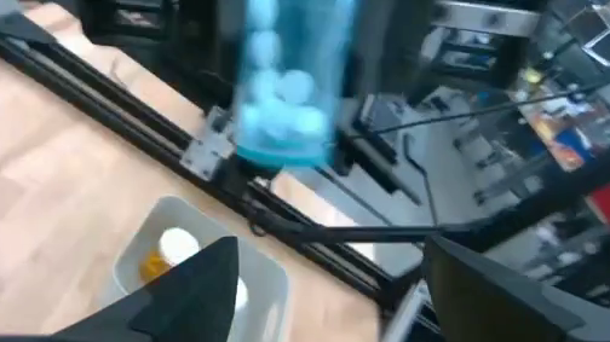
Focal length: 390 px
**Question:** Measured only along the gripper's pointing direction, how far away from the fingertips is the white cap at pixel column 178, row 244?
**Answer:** Around 11.4 inches forward.

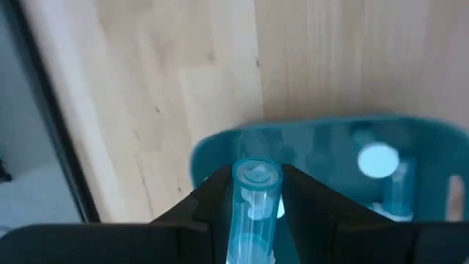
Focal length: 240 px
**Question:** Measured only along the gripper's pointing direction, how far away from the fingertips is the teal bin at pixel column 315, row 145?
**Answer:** Around 5.1 inches forward.

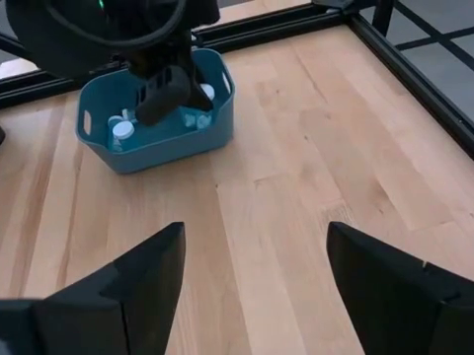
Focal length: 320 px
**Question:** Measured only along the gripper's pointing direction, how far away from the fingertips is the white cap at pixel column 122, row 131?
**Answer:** Around 11.8 inches forward.

